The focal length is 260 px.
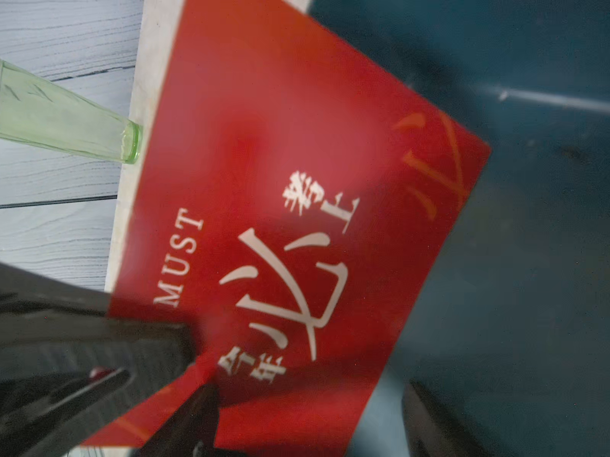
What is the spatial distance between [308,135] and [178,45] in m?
0.036

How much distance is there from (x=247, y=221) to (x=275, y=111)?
2.9cm

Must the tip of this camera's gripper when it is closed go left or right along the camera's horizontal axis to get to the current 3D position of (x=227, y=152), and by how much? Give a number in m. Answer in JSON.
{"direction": "left", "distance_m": 0.025}

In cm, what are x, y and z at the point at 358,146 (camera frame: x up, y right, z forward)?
(2.3, 1.6, 7.7)

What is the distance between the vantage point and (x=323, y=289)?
0.284 feet

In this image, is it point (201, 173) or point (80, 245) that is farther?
point (80, 245)

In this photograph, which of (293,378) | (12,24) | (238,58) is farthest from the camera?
(12,24)

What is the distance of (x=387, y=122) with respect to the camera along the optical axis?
0.077 meters

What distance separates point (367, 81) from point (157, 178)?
0.062 metres

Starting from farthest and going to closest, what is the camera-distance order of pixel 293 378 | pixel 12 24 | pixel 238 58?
pixel 12 24, pixel 293 378, pixel 238 58

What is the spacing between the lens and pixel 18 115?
29.9 centimetres

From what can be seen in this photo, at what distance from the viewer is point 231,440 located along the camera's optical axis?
96mm

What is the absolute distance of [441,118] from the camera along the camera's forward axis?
79 millimetres

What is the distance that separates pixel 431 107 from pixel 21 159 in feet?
1.976

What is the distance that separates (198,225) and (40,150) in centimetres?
55.2

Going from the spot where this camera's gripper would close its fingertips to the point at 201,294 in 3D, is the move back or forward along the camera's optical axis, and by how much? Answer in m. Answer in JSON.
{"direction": "back", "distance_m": 0.018}

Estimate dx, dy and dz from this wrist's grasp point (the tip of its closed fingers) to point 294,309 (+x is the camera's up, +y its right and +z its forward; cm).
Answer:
(2.8, -0.7, -0.7)

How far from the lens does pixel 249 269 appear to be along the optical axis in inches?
3.04

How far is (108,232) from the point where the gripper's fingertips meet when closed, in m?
0.547

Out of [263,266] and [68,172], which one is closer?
[263,266]

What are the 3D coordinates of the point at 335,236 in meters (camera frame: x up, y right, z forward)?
(-0.003, 0.010, 0.083)

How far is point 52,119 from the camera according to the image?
0.318 m

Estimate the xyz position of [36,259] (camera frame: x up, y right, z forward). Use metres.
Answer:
(-0.051, -0.459, 0.451)

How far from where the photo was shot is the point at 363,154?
78 mm

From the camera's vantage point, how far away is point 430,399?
0.078 meters

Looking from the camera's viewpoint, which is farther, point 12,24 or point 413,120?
point 12,24
